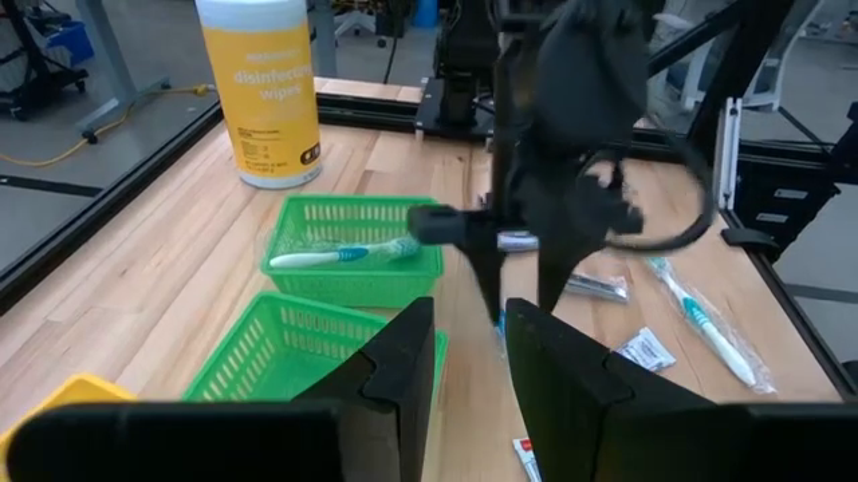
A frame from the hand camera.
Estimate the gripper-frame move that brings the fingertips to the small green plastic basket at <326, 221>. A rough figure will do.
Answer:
Left: 0.12 meters, down: 0.07 meters and forward: 0.32 meters
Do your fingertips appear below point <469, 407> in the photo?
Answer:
No
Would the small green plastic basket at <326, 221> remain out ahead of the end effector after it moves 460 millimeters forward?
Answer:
No
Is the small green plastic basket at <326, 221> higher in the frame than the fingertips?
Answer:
Yes
